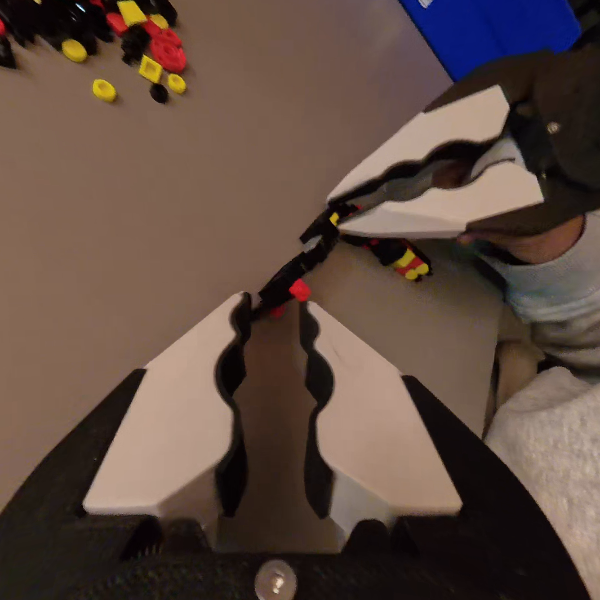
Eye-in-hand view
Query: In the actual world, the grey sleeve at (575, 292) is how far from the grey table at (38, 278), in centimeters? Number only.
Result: 36.8
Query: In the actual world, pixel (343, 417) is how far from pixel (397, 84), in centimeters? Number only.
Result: 34.5
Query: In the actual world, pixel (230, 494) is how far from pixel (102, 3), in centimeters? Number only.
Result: 20.0
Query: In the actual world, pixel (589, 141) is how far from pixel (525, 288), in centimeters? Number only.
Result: 15.5
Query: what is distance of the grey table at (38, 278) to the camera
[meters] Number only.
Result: 0.114
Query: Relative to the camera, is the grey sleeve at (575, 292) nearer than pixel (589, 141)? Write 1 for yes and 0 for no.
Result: 0
